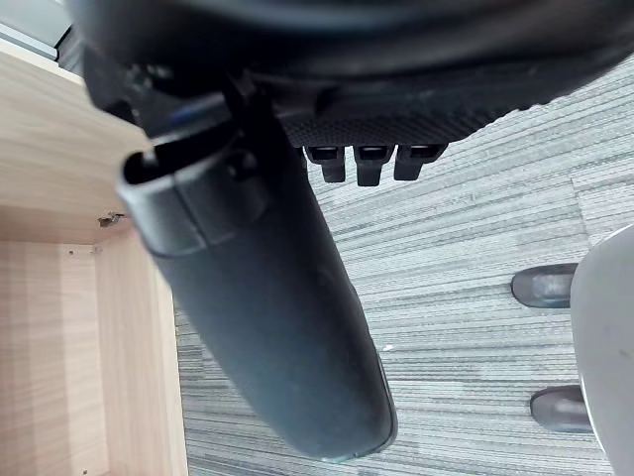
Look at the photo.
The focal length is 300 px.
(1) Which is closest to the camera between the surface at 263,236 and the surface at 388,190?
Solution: surface at 263,236
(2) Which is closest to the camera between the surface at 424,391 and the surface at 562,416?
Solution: surface at 562,416
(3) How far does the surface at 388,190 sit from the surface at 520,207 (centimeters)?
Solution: 24.0
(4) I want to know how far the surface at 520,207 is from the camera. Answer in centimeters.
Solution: 52.4
